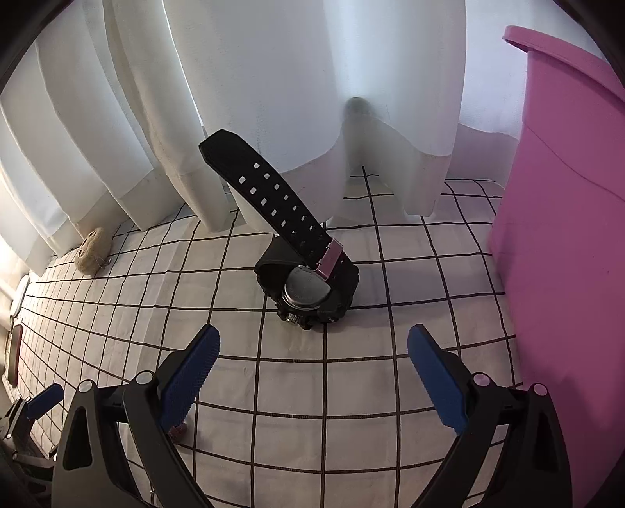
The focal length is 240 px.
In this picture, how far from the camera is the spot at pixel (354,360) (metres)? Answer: 0.146 m
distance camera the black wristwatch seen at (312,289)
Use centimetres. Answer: 16.1 cm
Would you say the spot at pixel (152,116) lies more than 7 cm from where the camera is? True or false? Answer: true
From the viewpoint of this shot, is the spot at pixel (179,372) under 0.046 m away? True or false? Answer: false
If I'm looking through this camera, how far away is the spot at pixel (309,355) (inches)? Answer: 6.0 in
